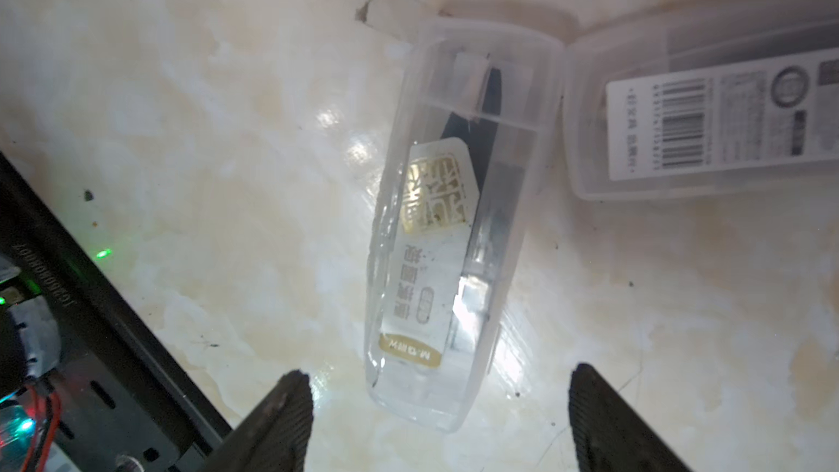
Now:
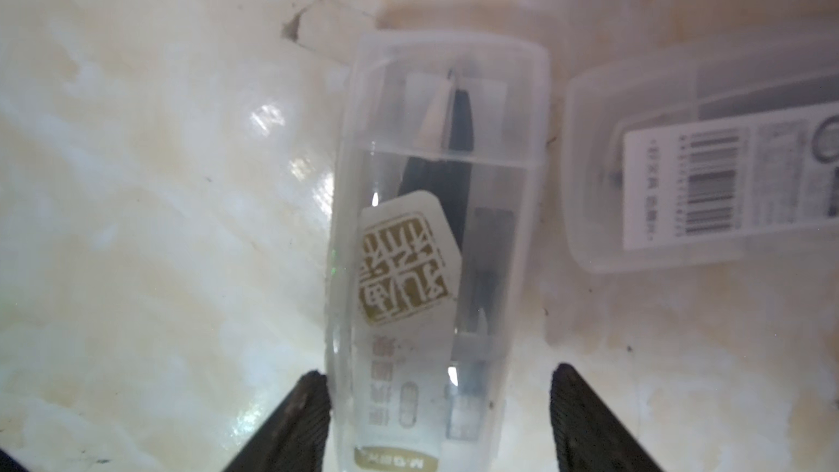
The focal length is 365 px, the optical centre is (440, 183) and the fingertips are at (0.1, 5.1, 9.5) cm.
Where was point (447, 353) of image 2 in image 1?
[459, 267]
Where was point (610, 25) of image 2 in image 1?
[608, 1]
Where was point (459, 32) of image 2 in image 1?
[494, 21]
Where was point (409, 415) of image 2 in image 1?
[424, 313]
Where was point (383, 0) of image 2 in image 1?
out of view
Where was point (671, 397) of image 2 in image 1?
[671, 333]
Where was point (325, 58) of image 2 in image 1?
[385, 34]
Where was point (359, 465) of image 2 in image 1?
[381, 348]
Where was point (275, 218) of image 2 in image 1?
[345, 157]
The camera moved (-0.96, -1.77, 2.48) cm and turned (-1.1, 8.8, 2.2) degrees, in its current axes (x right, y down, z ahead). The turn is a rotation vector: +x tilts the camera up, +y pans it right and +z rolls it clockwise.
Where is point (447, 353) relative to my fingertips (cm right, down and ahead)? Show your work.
Match in image 1: (459, 267)
Lens distortion: small
Without the rotation = (459, 267) rotated by (1.1, -8.8, -2.2) degrees = (406, 260)
Disparity in y = 260 - 353 = -93 px
Pixels from centre = 260 - 183 = 77 px
Depth = (focal length × move down - pixels from centre × move ahead) / disparity = (365 × (-1.77) - 77 × 2.48) / (-93) = (-646.05 - 190.96) / (-93) = -837.01 / (-93) = 9.0 cm
Right of the camera ≈ 0.2 cm
Down from the camera ≈ 3.9 cm
From the fingertips = (right, down, depth) - fingertips = (0.2, 3.9, 9.0) - (0.1, 5.1, 9.5) = (0.1, -1.2, -0.5) cm
Between the fingers? maybe
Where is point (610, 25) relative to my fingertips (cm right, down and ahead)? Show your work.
Match in image 1: (608, 1)
Lens distortion: small
Without the rotation = (608, 1) rotated by (1.1, -8.8, -2.2) degrees = (539, -3)
Disparity in x = 539 - 610 = -71 px
Pixels from centre = 539 - 440 = 99 px
Depth = (focal length × move right - pixels from centre × move ahead) / disparity = (365 × (-0.96) - 99 × 2.48) / (-71) = (-350.4 - 245.52) / (-71) = -595.92 / (-71) = 8.4 cm
Right of the camera ≈ 3.9 cm
Down from the camera ≈ -3.4 cm
From the fingertips = (right, down, depth) - fingertips = (3.9, -3.4, 8.4) - (0.1, 5.1, 9.5) = (3.8, -8.5, -1.1) cm
Between the fingers? no
